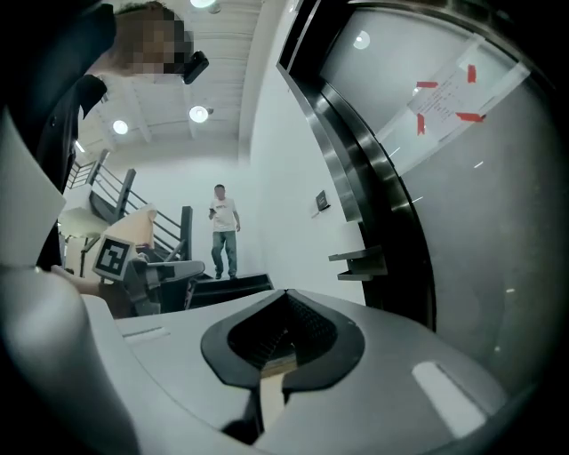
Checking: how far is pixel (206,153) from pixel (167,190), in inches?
72.3 in.

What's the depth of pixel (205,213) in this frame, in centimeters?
340.2 cm.

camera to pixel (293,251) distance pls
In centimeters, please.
113.1 cm.

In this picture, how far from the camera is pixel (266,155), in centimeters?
189.3 cm.

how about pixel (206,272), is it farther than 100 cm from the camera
Yes.

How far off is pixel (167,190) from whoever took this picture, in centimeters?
322.4 cm.

